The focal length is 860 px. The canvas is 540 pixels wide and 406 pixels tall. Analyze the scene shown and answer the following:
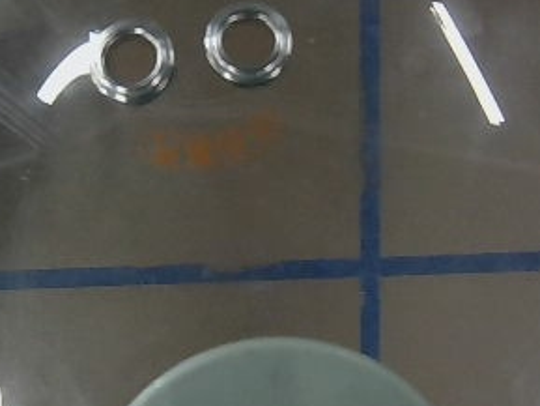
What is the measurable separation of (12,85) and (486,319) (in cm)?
30.4

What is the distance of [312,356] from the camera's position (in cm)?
14.6

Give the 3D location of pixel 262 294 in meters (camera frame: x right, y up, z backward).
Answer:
(-0.004, -0.045, -0.419)

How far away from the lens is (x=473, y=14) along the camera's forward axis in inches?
7.68

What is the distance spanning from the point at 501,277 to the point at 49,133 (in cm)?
28.7

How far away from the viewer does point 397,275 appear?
1.451 feet

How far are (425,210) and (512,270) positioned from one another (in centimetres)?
6.8

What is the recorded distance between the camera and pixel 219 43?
0.201m

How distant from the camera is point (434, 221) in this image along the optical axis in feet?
1.332

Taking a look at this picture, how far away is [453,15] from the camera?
19.7 cm

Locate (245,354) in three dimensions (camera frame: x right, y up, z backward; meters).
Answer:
(-0.004, -0.026, -0.145)

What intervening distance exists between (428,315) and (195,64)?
0.275 m

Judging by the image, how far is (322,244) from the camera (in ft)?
1.304

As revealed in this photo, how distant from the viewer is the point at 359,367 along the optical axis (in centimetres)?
14.6

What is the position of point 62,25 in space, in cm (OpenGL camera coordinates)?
(-4.5, 3.8, -18.6)

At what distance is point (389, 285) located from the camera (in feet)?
1.426

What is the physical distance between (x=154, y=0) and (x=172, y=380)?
85 millimetres
